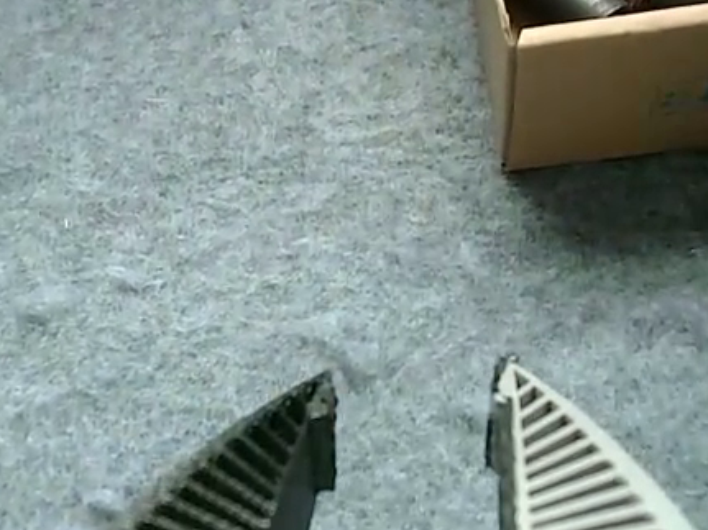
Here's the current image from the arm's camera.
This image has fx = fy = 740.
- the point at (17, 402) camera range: 187 mm.
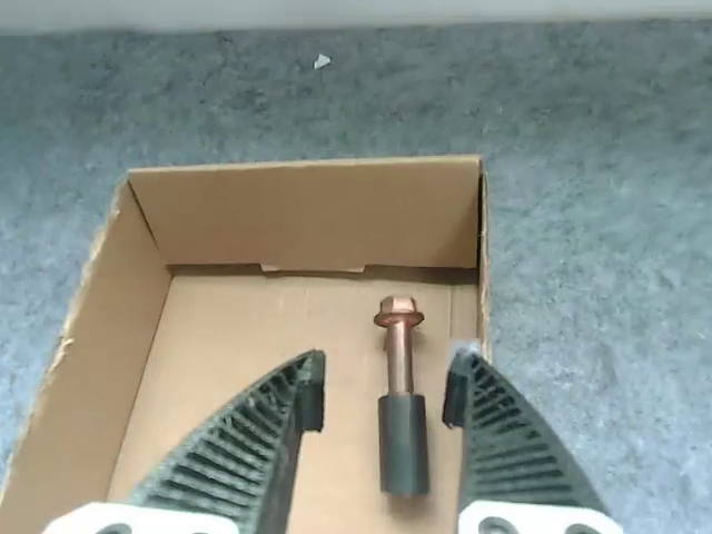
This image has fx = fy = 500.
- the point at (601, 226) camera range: 223 mm.
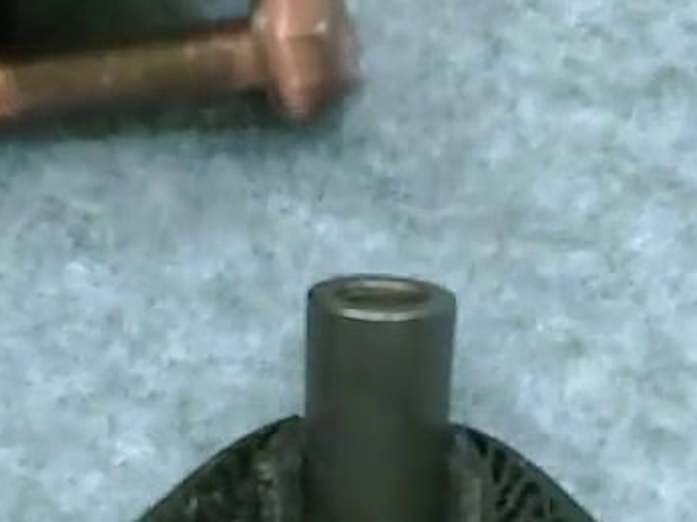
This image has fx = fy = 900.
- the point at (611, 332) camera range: 125 mm.
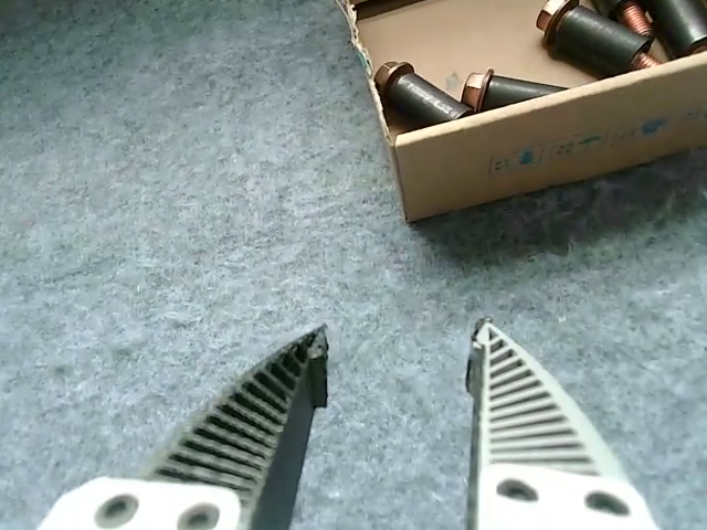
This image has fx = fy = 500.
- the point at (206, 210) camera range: 227 mm.
